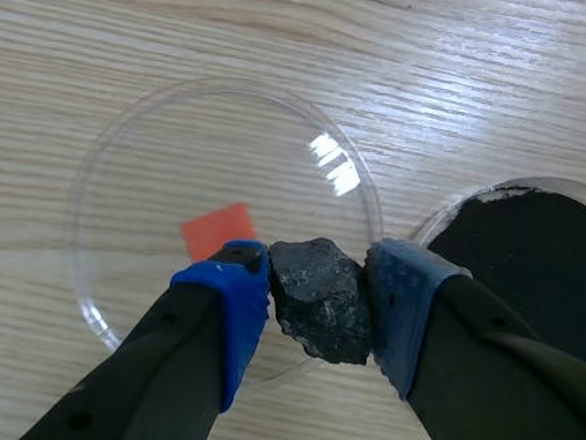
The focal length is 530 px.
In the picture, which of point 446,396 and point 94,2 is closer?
point 446,396

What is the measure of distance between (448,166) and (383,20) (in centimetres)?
5.2

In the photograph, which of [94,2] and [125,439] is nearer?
[125,439]

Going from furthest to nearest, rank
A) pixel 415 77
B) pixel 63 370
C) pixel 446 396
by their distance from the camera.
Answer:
pixel 415 77 > pixel 63 370 > pixel 446 396

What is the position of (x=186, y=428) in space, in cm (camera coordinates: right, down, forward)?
(-2.1, 4.0, 9.8)

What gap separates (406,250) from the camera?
0.13 meters

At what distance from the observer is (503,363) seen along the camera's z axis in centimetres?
9.2

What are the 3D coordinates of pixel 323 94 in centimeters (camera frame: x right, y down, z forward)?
(1.0, -4.0, 17.5)

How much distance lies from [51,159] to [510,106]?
0.491 ft

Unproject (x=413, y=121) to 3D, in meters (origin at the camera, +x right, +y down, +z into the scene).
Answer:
(0.039, -0.032, 0.178)

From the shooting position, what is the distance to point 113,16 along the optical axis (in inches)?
6.74

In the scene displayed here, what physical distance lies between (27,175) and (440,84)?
0.445 ft

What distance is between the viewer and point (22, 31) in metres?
0.17

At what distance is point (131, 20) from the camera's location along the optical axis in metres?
0.17

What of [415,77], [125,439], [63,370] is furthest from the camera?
[415,77]

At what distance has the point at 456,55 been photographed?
7.16 inches

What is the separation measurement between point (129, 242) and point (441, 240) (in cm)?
9.9

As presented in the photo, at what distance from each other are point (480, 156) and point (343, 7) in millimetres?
66

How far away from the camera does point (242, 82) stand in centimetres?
17.3

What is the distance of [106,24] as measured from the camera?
0.560ft

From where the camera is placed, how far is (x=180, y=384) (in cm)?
9.3
